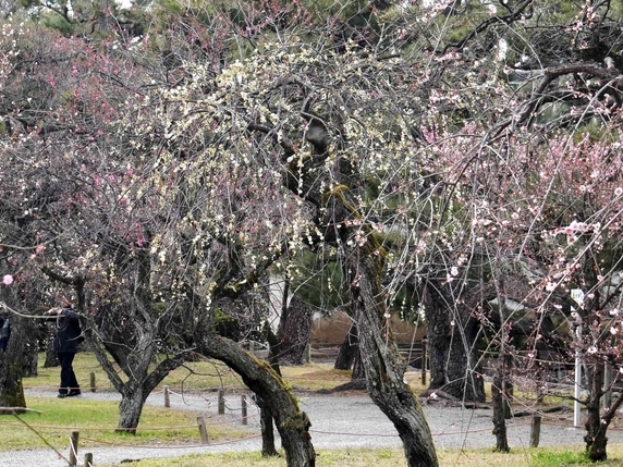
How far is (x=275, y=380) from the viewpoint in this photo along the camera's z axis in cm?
1574

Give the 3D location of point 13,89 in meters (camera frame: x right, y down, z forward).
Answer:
(-5.55, -2.69, 26.30)

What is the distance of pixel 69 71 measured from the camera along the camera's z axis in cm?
2707

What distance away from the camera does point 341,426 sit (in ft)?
80.8

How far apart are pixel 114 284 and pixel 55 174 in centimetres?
274

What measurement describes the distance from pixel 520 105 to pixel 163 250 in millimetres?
8820

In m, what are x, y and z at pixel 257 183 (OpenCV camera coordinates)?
(-0.54, -0.50, 14.06)

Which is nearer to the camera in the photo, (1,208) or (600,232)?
(600,232)

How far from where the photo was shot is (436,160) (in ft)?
39.7

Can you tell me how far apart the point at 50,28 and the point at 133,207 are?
39.9ft

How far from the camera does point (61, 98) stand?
26.2 meters

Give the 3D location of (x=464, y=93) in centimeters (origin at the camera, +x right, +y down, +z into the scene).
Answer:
(123, -113, 1113)

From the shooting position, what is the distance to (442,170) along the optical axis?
7.11 meters

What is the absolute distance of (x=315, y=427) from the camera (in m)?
24.0

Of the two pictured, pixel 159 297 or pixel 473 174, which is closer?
pixel 473 174

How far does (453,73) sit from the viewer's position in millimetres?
12182

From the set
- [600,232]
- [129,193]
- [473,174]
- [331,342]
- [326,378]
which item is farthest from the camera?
[331,342]

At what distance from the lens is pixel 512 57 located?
1504cm

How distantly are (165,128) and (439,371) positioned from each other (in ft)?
48.6

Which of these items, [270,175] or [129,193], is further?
[129,193]

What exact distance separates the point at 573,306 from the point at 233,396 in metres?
16.2

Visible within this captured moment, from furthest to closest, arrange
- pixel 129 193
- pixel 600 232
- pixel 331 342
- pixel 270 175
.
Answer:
pixel 331 342, pixel 129 193, pixel 270 175, pixel 600 232

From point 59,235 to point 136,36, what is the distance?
358 inches
